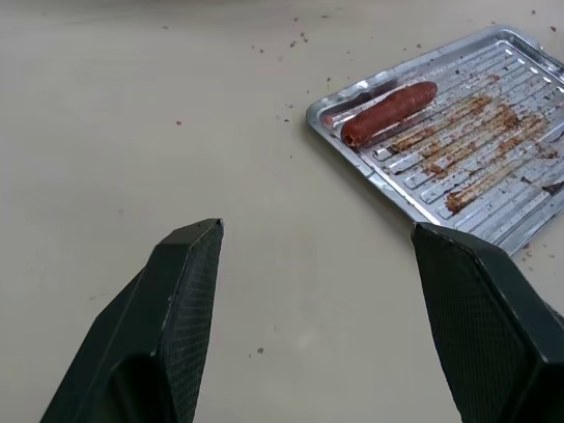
point 303,196 distance from viewpoint: 22.6cm.
more distant: point 294,413 or point 498,219: Point 498,219.
dist point 275,368 to point 303,196: 9.4cm.
depth of point 132,323: 6.3cm.
d(point 498,219, point 294,413): 15.7cm.
point 275,368 depth estimate: 16.9cm.
distance between point 456,368 and point 132,323: 6.0cm.
deeper object, point 464,124 vs point 456,368: Point 464,124.
